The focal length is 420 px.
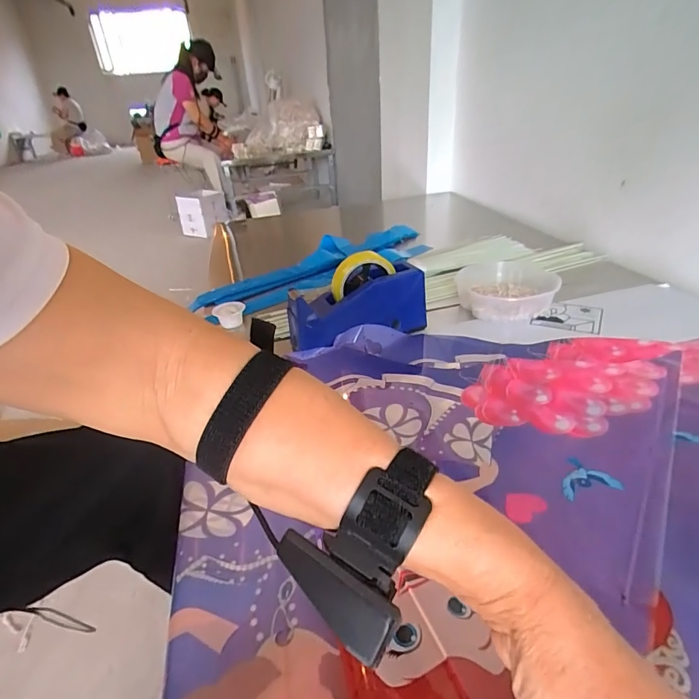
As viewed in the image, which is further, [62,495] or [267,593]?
[62,495]

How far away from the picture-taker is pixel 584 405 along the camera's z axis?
0.471m

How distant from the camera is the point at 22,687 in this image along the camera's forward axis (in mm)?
674

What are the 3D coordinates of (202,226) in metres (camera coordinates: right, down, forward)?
(-0.944, -0.786, 2.703)

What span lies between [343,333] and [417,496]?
0.409 meters

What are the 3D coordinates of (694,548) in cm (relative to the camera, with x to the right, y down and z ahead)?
(25.2, 14.5, 30.8)

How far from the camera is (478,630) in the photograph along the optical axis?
0.266 m

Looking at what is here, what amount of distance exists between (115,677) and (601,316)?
966mm

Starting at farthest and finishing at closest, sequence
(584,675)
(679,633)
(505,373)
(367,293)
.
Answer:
(367,293) > (505,373) > (679,633) > (584,675)

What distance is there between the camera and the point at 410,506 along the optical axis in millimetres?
201

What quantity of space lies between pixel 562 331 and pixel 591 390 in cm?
14.5

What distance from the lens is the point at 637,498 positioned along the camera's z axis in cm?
35.6

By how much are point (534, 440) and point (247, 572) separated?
297mm

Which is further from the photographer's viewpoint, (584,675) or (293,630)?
(293,630)

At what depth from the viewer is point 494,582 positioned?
187mm

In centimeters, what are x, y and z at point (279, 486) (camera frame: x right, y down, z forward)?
(-3.6, 7.1, 22.0)

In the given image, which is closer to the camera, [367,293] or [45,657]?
[367,293]

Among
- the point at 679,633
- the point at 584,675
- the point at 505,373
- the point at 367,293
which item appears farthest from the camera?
the point at 367,293

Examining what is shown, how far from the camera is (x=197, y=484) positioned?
41.9 cm

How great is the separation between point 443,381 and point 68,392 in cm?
42.1

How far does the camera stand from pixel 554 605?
17.5cm

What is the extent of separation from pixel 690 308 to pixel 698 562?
1.518ft

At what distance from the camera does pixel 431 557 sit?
200 millimetres
